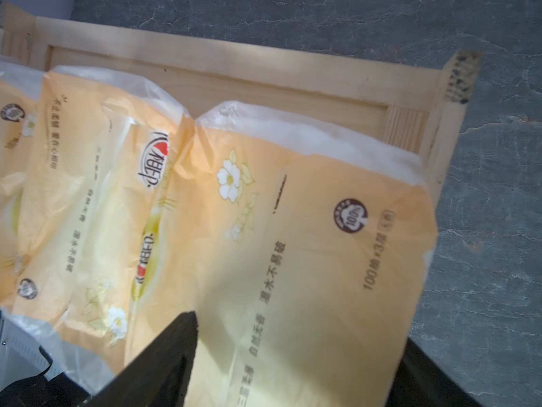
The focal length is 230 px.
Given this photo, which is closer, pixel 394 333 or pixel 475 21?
pixel 394 333

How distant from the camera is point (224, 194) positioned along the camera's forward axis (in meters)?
0.09

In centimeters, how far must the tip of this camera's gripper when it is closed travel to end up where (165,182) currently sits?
7.9

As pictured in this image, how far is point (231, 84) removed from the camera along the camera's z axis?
5.33 inches

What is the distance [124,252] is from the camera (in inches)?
4.64

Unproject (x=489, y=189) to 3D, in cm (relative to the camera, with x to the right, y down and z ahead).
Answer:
(26.8, -1.6, 27.0)

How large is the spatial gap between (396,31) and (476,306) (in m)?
0.35

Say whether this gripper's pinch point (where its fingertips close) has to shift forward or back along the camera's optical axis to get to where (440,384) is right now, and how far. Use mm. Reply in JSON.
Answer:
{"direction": "back", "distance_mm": 39}

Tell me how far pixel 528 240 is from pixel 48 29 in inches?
20.04

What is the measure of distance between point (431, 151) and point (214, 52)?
12.8 centimetres

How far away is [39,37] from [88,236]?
0.531 ft

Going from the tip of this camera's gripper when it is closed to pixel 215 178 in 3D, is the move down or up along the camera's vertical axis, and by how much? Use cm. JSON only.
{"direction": "up", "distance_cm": 5.8}

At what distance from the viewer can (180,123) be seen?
0.11 m

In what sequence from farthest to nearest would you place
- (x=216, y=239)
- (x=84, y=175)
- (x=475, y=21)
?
(x=475, y=21)
(x=84, y=175)
(x=216, y=239)

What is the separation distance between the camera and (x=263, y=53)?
0.13m

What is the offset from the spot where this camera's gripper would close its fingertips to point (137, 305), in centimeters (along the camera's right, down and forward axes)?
(-6.9, -0.2, 1.8)

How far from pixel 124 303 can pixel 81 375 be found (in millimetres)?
48

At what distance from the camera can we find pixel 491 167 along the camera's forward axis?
26.9 cm

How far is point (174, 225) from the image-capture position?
109mm

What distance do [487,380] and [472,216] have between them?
0.19m

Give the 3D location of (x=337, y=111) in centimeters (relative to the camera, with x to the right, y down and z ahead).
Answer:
(3.6, -4.6, 11.9)

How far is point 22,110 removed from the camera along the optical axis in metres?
0.13

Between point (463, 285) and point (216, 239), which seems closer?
point (216, 239)

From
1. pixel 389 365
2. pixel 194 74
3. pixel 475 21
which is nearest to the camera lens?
pixel 389 365

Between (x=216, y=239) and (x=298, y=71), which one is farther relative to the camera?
(x=298, y=71)

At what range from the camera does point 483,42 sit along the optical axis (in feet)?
0.87

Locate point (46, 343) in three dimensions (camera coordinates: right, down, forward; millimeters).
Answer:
(-122, 71, 131)
